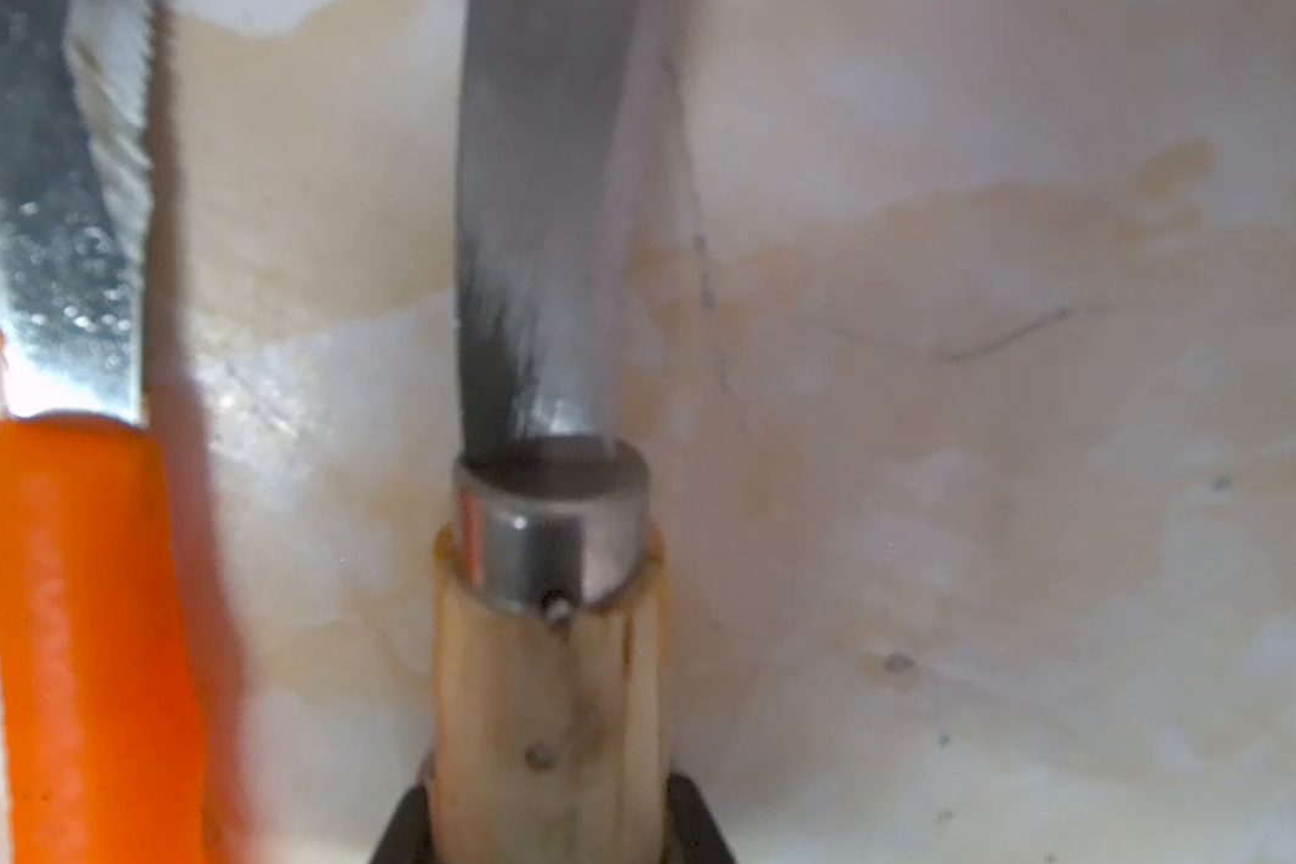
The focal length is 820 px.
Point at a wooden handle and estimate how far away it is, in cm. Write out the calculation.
Pixel: (554, 755)
Edge pixels: (432, 822), (663, 829)
Span in the image = sqrt((663 - 432)**2 + (829 - 822)**2) = 231 px
Real span ~ 2.2 cm
Distance = focal length * real span / span in the image = 820 * 2.2 / 231 = 7.8 cm
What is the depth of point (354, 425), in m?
0.079
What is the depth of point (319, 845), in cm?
9.6
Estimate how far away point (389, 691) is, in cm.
8.9
